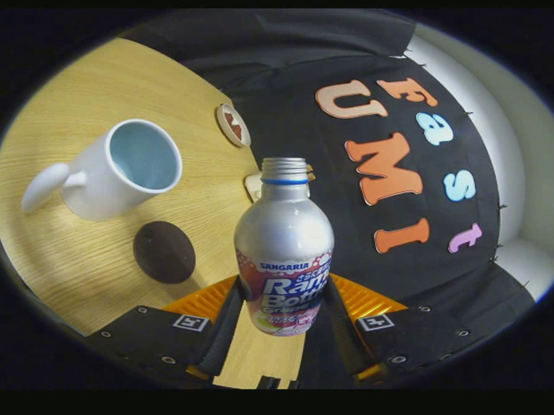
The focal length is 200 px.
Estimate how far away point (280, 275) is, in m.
0.110
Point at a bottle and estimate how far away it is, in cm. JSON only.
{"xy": [283, 231], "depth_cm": 10.8}
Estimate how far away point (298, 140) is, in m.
0.925
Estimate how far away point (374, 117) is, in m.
0.833
